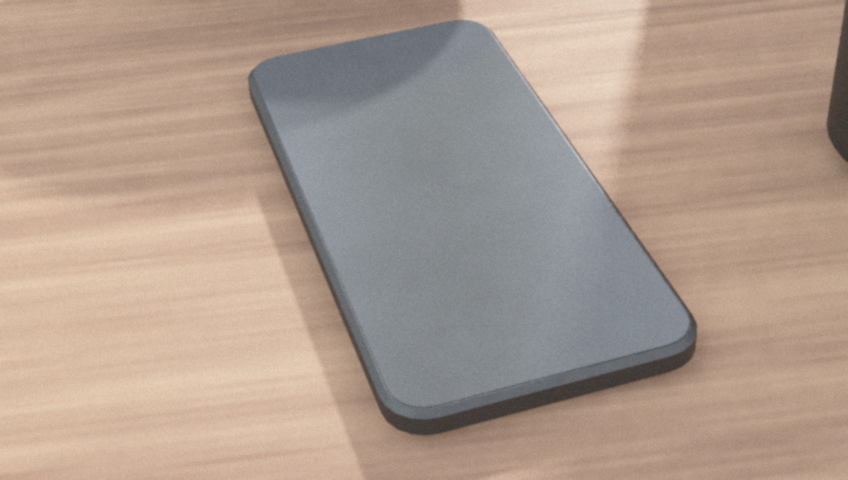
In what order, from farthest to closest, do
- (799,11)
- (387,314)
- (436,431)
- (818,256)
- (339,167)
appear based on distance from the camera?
(799,11)
(339,167)
(818,256)
(387,314)
(436,431)

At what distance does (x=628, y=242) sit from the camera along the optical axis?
1.142 feet

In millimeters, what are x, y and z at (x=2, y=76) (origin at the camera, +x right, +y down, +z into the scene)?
(-126, -49, 435)

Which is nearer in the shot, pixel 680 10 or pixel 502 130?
pixel 502 130

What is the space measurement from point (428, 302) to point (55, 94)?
154 mm

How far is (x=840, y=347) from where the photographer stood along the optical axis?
329 millimetres

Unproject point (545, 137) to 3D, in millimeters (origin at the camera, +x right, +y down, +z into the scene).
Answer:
(32, -27, 384)

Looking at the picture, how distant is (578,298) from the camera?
1.094 feet

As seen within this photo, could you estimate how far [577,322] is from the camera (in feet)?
1.073

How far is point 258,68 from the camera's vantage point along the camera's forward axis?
417 millimetres

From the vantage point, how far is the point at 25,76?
0.435 m

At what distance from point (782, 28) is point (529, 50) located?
0.077 m

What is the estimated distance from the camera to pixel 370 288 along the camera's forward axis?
1.114 ft

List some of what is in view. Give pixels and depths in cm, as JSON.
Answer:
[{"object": "phone", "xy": [462, 229], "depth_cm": 35.5}]

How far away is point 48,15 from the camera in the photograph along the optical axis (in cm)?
46.3

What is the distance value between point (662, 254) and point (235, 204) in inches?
4.39

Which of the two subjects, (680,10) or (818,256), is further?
(680,10)

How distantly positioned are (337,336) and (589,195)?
7.4cm
